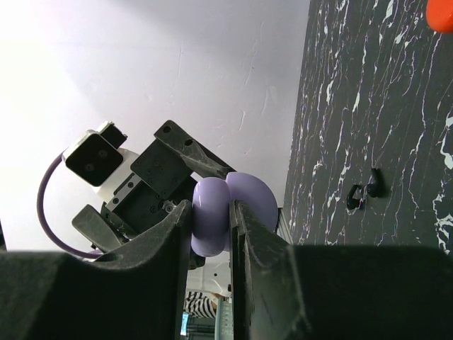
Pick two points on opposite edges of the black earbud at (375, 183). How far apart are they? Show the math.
Physical span ~ 3.3 cm
Opposite edges: (375, 168), (375, 197)
Span in pixels = 197 - 168 = 29 px
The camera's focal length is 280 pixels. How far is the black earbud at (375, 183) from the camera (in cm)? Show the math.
Distance from the camera = focal length * physical span / span in pixels = 280 * 3.3 / 29 = 31.9 cm
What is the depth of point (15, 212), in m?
0.909
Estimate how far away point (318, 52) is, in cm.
57.2
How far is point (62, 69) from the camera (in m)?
0.764
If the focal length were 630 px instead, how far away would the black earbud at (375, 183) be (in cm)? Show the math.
Distance from the camera = focal length * physical span / span in pixels = 630 * 3.3 / 29 = 71.7 cm
